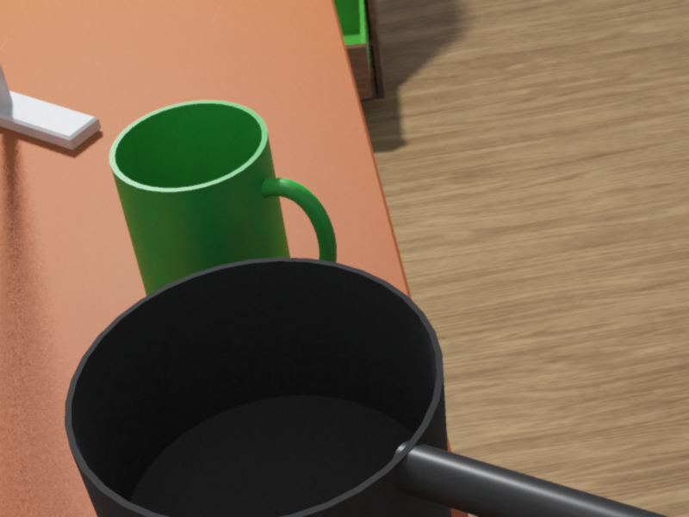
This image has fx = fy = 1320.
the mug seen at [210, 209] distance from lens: 68.4 cm.
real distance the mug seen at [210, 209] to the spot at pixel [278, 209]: 5.5 cm.
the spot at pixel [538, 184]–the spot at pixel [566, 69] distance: 38.8 cm.
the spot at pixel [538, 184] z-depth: 233.7 cm.
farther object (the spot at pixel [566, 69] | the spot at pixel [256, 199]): The spot at pixel [566, 69].
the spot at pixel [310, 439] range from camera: 68.0 cm.
